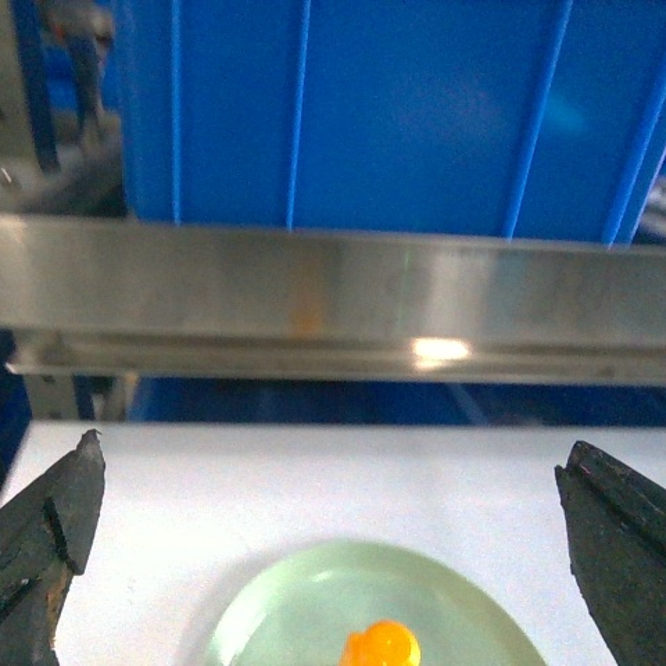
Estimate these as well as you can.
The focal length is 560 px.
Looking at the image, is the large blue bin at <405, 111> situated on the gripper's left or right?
Right.
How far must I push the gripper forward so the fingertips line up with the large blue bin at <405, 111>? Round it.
About 0.26 metres.
